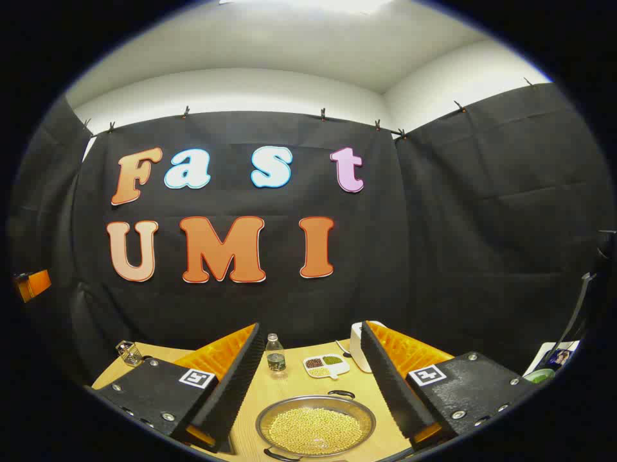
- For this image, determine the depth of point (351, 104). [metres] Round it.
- 1.22 m
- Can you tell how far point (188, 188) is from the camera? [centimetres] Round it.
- 73 cm
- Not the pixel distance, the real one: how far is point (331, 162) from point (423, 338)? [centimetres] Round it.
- 112 cm
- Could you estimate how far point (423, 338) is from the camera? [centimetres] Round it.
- 81 cm
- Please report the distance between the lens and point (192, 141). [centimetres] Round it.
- 74 cm
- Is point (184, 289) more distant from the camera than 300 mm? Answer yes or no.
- yes
